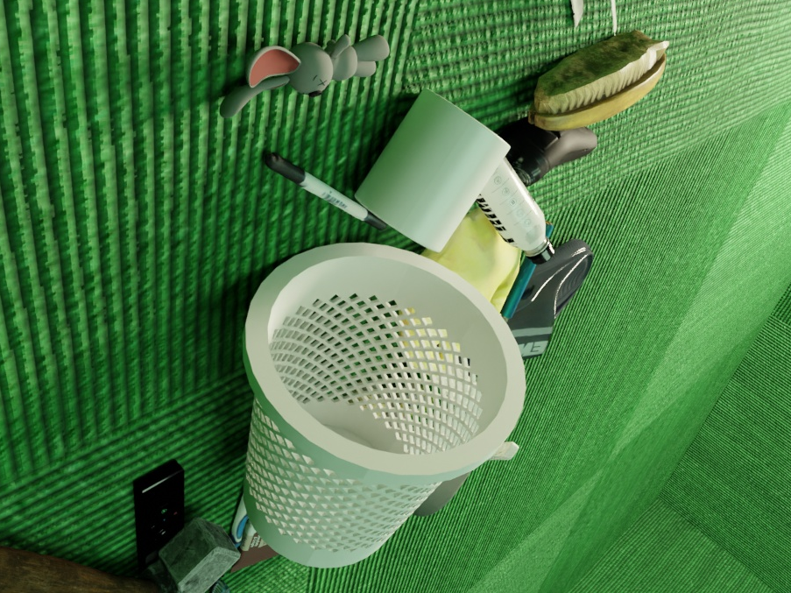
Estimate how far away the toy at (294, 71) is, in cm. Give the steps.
Opposite edges: (227, 95), (388, 55)
True size parallel to the image plane: about 9.4 cm
Size in the image = sqrt((388 - 227)^2 + (95 - 55)^2) = 166 px
Focal length: about 800 px
Depth = focal length * true size / size in the image = 800 * 9.4 / 166 = 45.3 cm
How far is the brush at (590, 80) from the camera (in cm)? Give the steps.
Opposite edges: (528, 112), (665, 54)
True size parallel to the image plane: about 13.0 cm
Size in the image = sqrt((665 - 528)^2 + (112 - 54)^2) = 149 px
Depth = focal length * true size / size in the image = 800 * 13.0 / 149 = 69.8 cm
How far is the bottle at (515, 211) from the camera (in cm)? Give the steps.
Opposite edges: (491, 175), (548, 260)
True size parallel to the image plane: about 8.5 cm
Size in the image = sqrt((548 - 491)^2 + (260 - 175)^2) = 102 px
Depth = focal length * true size / size in the image = 800 * 8.5 / 102 = 66.7 cm
